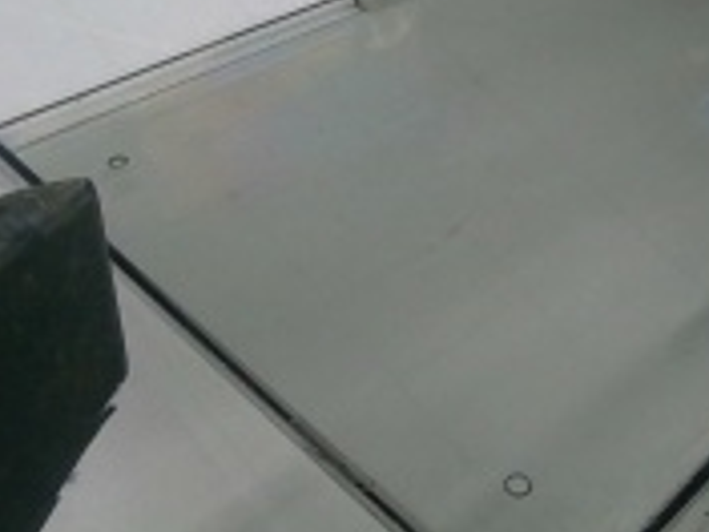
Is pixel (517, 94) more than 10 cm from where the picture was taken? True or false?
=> true
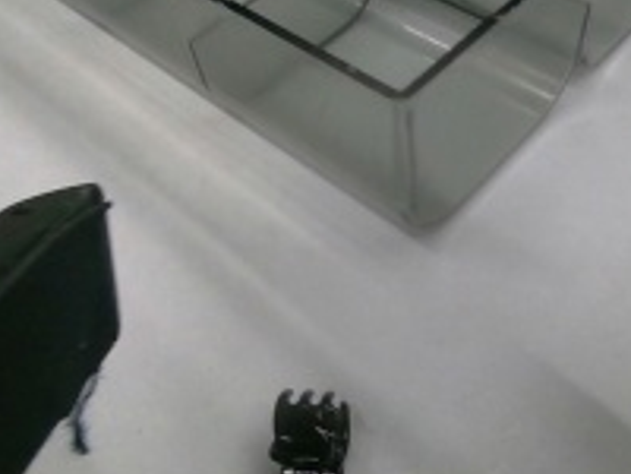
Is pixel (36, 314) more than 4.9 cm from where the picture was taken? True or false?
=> true
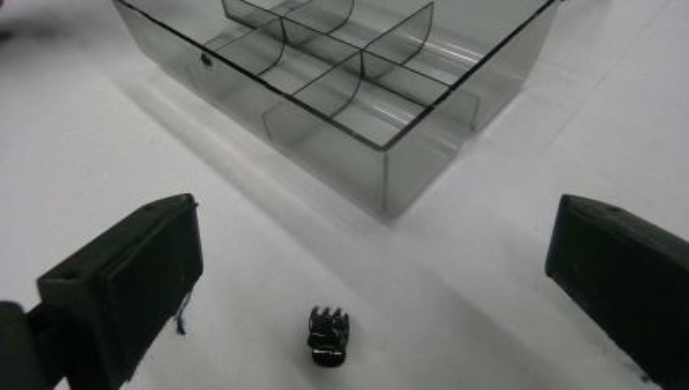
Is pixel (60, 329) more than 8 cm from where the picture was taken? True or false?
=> false
